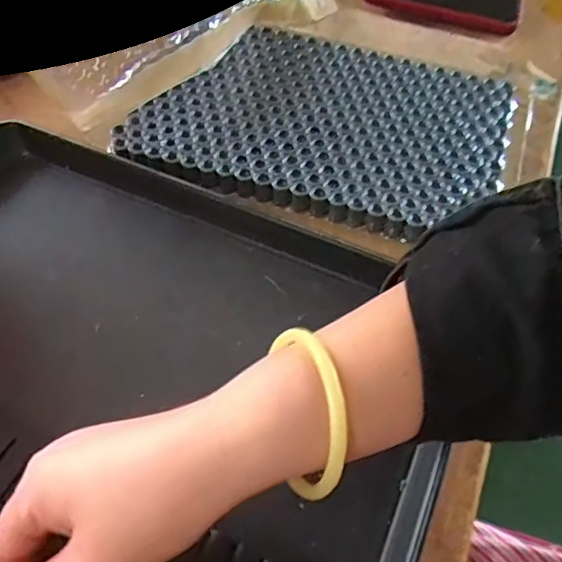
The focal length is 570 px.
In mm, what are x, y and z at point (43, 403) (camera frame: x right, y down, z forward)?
(-141, 73, 340)

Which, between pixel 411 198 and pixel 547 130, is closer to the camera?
pixel 411 198

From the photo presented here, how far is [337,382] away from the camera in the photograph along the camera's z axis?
0.734ft

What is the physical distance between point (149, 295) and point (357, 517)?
0.631 ft

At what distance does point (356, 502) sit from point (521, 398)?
12.7 cm

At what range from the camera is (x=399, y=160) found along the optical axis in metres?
0.436

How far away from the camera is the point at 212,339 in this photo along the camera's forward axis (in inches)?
14.56

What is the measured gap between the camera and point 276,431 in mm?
218

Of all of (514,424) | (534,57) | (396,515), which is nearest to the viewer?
(514,424)

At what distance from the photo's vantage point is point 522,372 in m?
0.231

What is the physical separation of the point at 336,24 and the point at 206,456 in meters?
0.495

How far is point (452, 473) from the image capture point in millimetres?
349

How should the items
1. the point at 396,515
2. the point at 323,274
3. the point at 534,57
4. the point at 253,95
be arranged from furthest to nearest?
the point at 534,57
the point at 253,95
the point at 323,274
the point at 396,515

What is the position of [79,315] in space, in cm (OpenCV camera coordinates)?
(-13.4, 2.3, 37.9)

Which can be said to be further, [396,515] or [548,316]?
[396,515]

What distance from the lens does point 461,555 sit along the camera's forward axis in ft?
1.050

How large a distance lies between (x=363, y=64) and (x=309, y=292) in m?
0.228

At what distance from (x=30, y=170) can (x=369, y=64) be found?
0.974ft

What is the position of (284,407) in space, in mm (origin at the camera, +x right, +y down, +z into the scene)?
(1, 49, 220)

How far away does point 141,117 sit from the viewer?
45.2 centimetres

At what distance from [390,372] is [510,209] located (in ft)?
0.300

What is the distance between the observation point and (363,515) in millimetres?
318

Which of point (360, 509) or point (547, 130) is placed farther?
point (547, 130)
